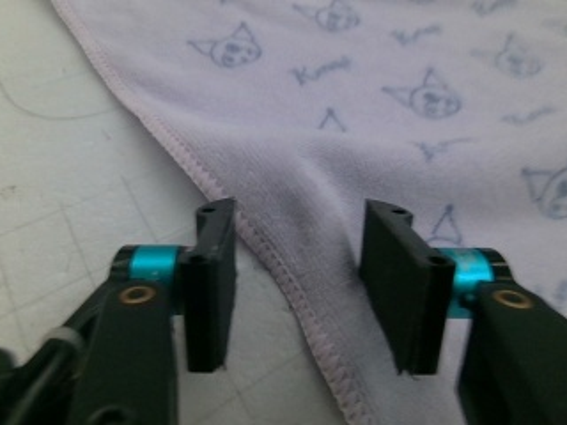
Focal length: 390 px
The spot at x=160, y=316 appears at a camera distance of 6.2 cm.
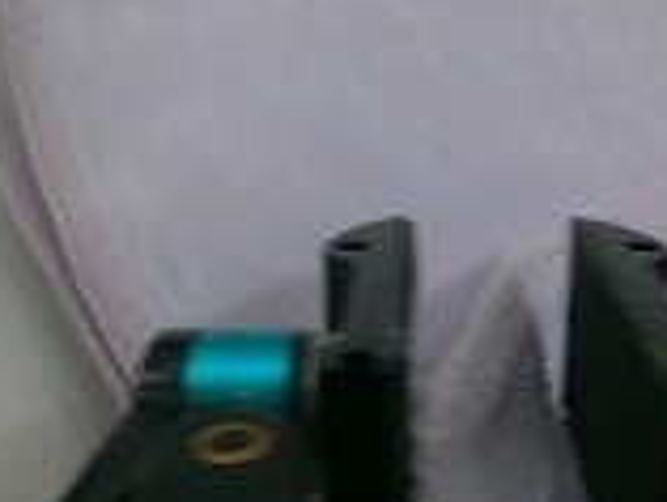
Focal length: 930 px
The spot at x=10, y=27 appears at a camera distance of 10.7 cm.
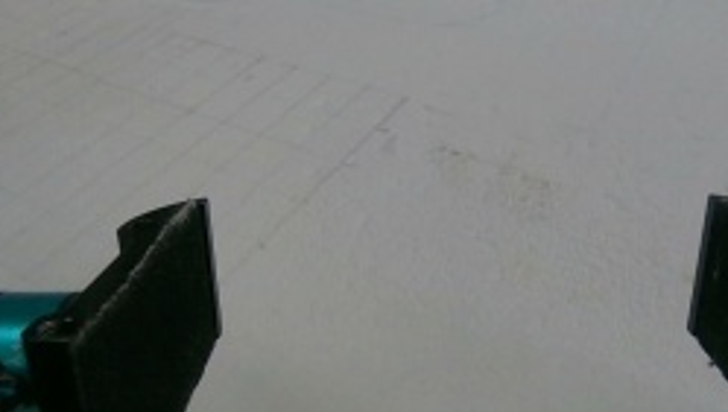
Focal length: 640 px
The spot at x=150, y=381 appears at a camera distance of 8.0 cm.
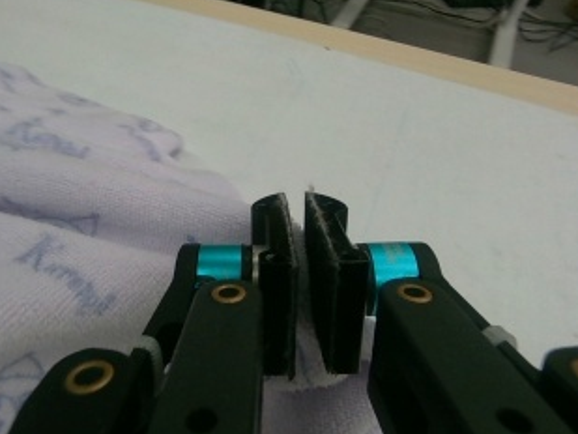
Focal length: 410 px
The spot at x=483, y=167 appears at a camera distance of 24.2 cm.
